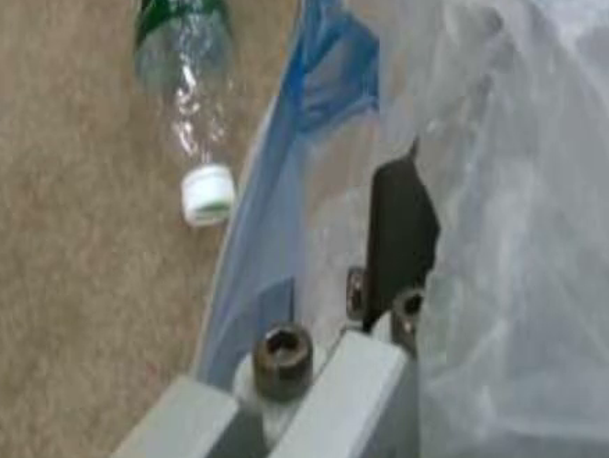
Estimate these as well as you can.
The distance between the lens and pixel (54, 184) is 452 mm.
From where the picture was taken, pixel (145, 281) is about 417 mm away.
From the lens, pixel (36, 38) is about 497 mm away.
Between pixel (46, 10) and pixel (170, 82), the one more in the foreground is pixel (170, 82).
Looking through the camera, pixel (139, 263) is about 422 mm away.
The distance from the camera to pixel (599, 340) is 76 mm.
